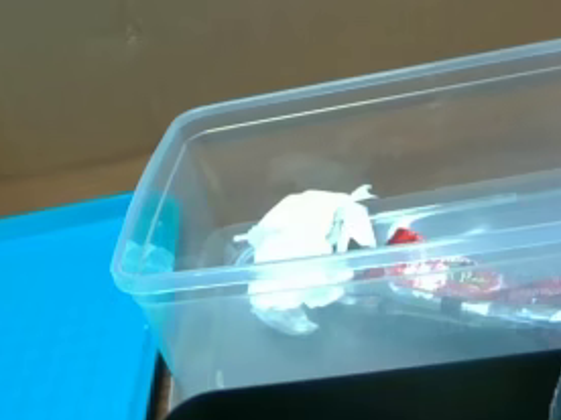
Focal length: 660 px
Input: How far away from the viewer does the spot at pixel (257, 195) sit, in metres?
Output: Estimated at 0.451 m.
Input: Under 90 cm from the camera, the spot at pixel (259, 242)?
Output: yep
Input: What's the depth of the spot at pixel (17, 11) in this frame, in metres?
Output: Looks like 0.573 m.
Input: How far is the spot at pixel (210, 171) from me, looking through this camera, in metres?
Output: About 0.432 m.
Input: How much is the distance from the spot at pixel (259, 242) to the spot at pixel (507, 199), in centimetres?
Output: Close to 16.5 cm.
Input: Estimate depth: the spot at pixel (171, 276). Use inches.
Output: 10.9 in from the camera.
